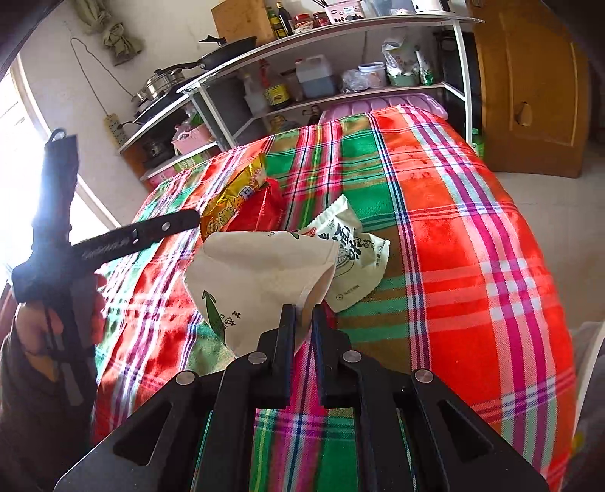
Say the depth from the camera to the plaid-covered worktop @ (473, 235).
approximately 0.130 meters
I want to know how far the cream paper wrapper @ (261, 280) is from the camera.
approximately 0.134 meters
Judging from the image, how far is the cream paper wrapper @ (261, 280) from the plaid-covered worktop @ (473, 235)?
approximately 0.146 meters
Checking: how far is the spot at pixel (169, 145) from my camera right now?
approximately 1.047 meters
